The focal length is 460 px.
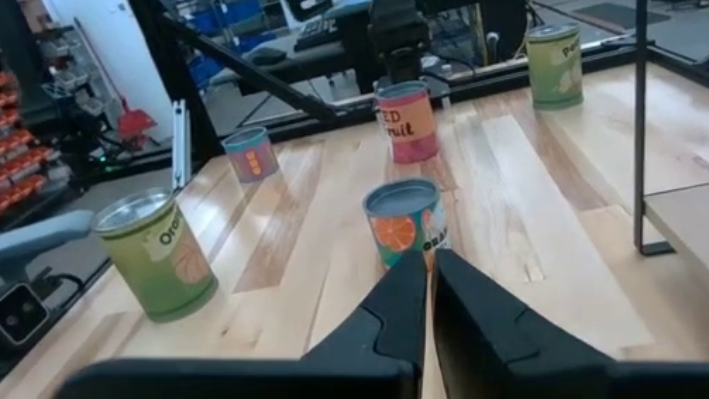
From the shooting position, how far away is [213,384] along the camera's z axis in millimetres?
36

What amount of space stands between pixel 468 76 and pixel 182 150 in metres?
0.48

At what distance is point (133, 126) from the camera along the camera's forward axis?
2722mm

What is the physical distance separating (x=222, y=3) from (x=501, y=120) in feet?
10.56

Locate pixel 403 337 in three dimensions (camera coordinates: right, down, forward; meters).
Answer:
(0.007, 0.019, 0.063)

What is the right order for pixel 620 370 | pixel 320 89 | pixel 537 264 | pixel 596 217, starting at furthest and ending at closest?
pixel 320 89 > pixel 596 217 > pixel 537 264 > pixel 620 370

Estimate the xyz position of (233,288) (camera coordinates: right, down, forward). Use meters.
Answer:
(-0.109, 0.080, 0.425)

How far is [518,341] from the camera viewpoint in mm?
61

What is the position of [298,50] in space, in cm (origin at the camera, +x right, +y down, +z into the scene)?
(-13.0, -35.0, 107.9)

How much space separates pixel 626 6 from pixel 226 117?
177.83 inches

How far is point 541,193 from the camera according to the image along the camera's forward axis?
417 mm

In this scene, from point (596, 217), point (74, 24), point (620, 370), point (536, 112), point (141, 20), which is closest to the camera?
point (620, 370)

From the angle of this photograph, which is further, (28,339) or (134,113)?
(134,113)

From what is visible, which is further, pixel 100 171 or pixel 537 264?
pixel 100 171

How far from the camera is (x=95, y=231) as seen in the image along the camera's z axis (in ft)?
1.22

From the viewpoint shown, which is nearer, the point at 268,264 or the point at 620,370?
the point at 620,370

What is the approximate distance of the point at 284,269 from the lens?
43.0 centimetres

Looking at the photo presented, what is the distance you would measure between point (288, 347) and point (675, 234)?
26.4cm

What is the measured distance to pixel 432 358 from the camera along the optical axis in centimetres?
28.6

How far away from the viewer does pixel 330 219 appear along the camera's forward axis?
49.2cm

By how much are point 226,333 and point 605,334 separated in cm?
27.3

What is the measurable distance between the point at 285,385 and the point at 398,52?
700 millimetres

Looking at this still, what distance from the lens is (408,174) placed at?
0.54m
